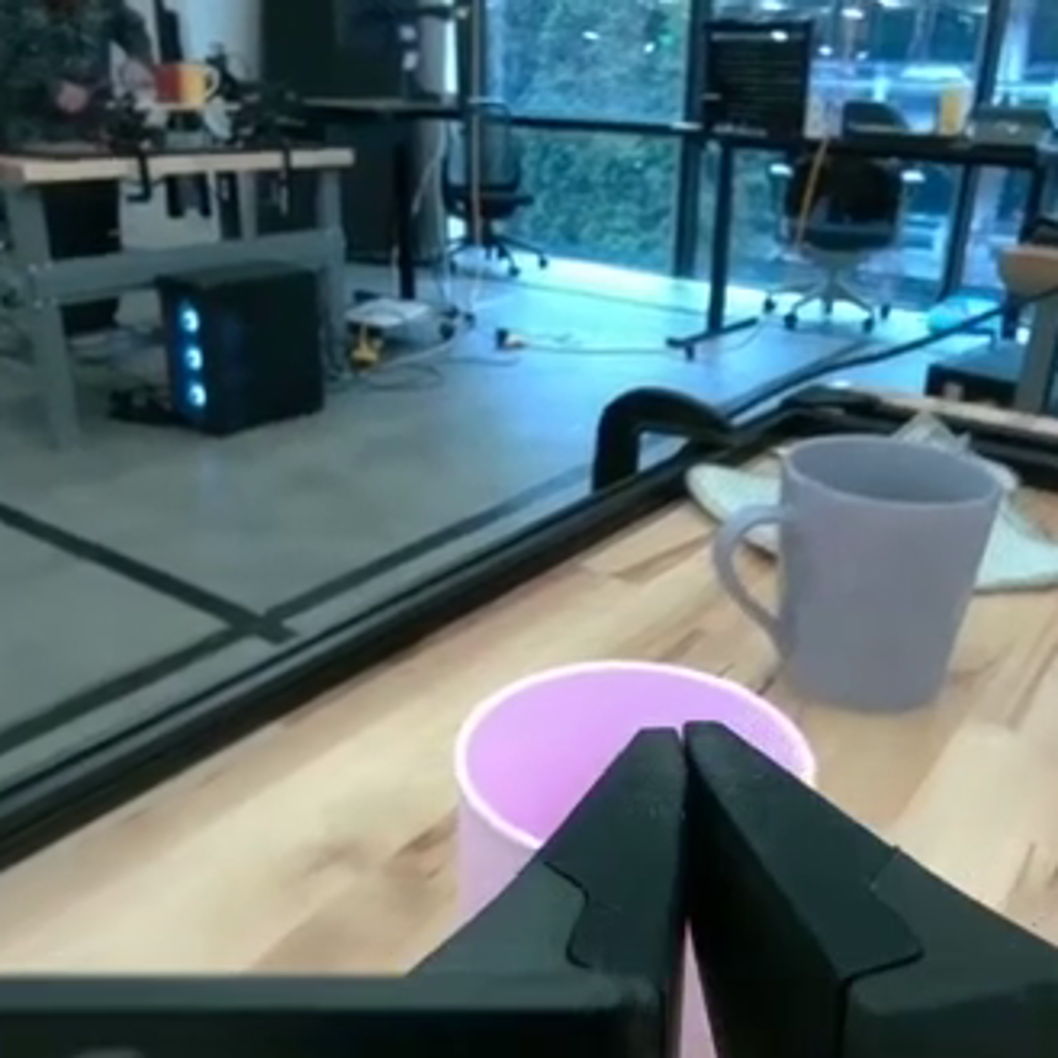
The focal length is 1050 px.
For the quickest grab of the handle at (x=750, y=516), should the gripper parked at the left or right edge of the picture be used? right
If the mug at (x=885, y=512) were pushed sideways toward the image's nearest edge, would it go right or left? right
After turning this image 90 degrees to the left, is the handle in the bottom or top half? top
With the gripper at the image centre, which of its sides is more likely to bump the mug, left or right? right
